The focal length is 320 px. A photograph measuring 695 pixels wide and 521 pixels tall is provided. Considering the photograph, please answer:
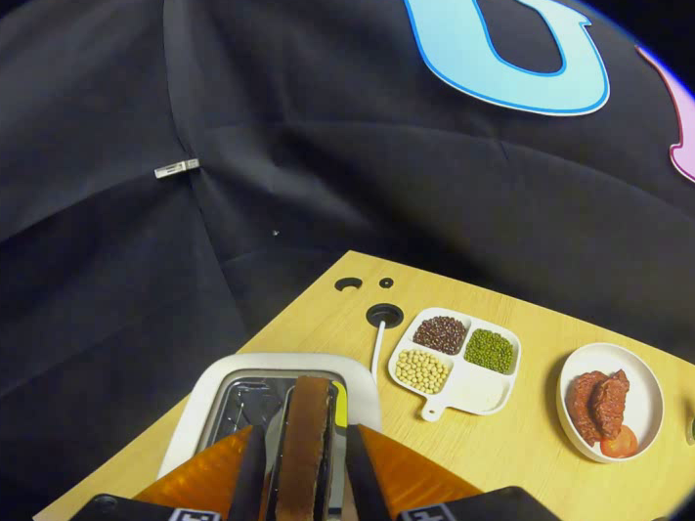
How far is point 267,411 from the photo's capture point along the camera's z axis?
0.178 meters

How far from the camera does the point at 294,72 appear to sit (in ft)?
1.646

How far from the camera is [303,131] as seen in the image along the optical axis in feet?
1.886

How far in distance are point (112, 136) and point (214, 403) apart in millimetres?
644

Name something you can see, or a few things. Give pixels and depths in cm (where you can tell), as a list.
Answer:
- white cable (377,343)
- wooden table (513,458): 24.8 cm
- white toaster (220,380): 18.1 cm
- round white plate (642,392)

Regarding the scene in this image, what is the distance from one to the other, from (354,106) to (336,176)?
0.166 meters

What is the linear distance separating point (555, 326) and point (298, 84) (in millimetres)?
647

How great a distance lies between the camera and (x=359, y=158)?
559mm

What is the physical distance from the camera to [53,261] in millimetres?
424

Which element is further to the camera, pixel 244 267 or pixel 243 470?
pixel 244 267

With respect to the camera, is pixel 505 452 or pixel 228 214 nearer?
pixel 505 452

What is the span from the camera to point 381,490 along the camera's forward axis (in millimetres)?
76

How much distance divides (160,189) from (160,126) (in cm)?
17.1

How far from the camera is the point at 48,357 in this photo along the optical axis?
0.414 m

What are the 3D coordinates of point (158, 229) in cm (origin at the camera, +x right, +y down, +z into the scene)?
(-41.3, -9.4, 62.5)

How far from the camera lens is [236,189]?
0.694 meters

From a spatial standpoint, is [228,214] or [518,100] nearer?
[518,100]

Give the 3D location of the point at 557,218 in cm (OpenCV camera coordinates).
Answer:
(33.3, -8.9, 42.6)
